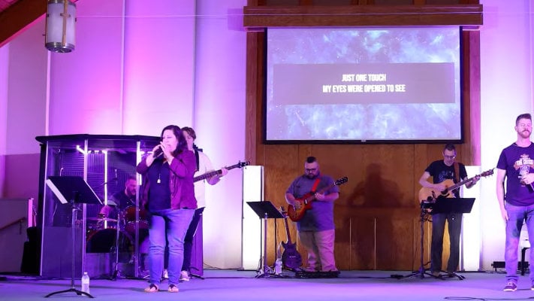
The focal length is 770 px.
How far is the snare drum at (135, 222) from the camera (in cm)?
911.7
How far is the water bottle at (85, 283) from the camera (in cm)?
696.7
